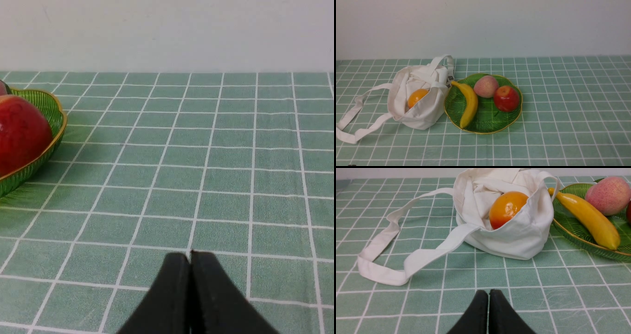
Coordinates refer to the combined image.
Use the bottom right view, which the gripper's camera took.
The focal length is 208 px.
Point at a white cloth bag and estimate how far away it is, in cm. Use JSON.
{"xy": [515, 232], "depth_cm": 27.6}
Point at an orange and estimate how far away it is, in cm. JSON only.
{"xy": [506, 208], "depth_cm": 32.9}
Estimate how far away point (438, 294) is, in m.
0.286
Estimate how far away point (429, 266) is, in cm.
32.5
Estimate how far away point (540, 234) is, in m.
0.287
